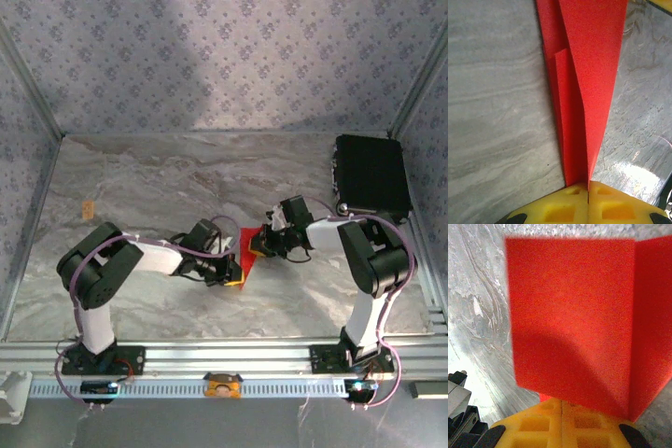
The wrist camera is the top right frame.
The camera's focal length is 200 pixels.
How much higher or lower than the tool line is the sheet @ (594,75), as seen by the wrist camera? Answer in a sentence. In the eye-in-hand camera, the up/down gap between the gripper's aim and the sheet @ (594,75) is 0.055 m up.
what depth is the sheet @ (594,75) at
Answer in a sentence. The photo places the sheet @ (594,75) at a depth of 0.073 m.
